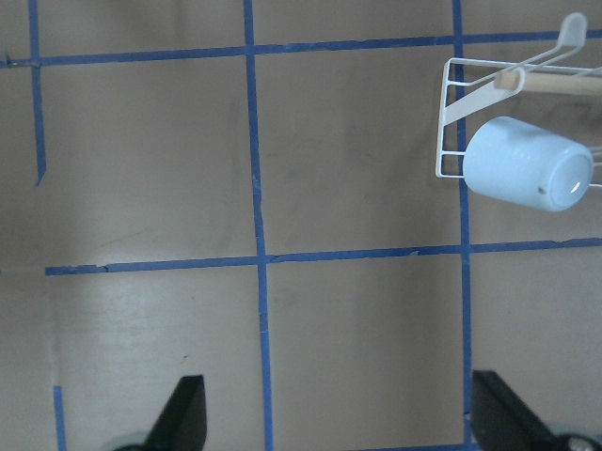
Does the gap between the lens and the surface at (216, 313) exceed 74 cm? Return a boolean. Answer: false
How far away from the viewer does the surface at (356, 325) sit? Tell me briefly. Answer: 51.4 cm from the camera.
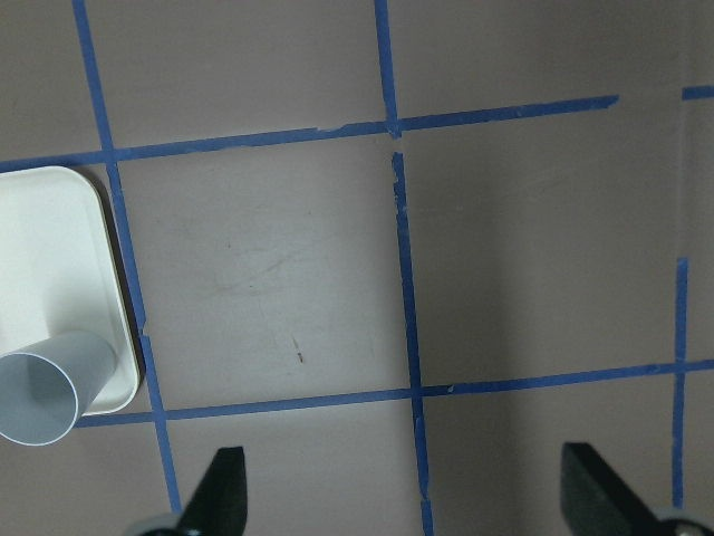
Does the gap between the lens and the surface at (141, 29) exceed 29 cm? Return a boolean. Answer: true
How far away from the viewer does the surface at (162, 374) sit? Tell me briefly. Answer: 47.8 cm from the camera.
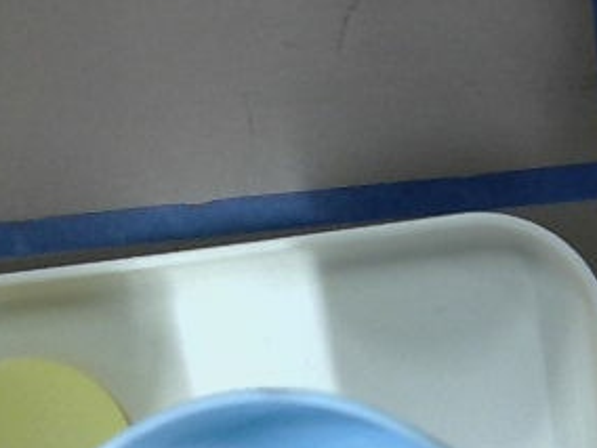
Does the gap between the lens and the surface at (425, 64) exceed 50 cm? Return a boolean. Answer: false
How far away from the viewer does the surface at (95, 242) sit? Tell me briefly. Answer: 28.6 cm from the camera.
